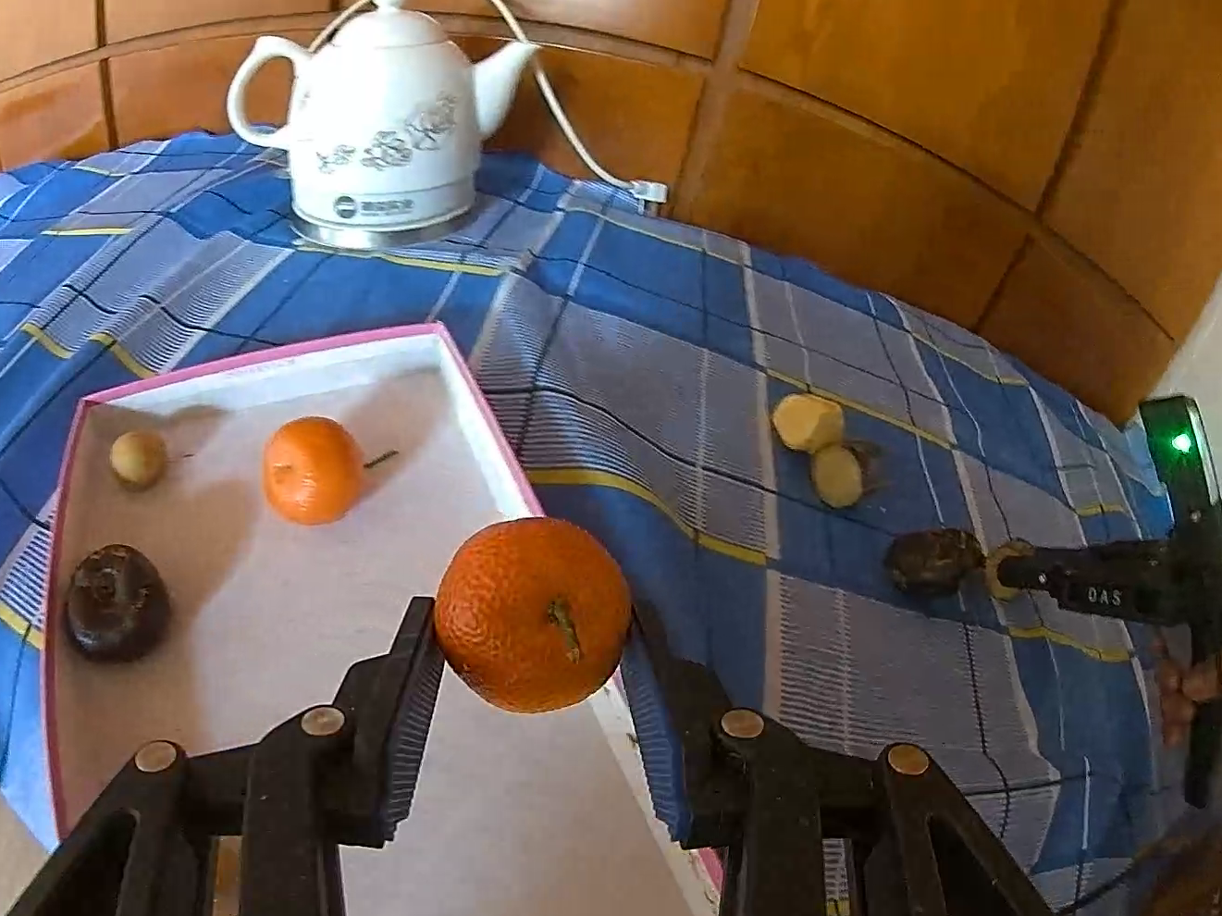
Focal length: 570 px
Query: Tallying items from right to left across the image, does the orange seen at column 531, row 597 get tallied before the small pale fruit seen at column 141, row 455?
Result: Yes
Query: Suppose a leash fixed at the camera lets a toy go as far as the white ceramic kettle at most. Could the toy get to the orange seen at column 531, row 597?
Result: Yes
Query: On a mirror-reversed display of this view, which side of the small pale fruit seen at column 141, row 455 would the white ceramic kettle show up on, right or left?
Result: Left
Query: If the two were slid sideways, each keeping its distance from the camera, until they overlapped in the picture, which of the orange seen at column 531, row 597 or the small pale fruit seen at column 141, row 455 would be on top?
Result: The orange
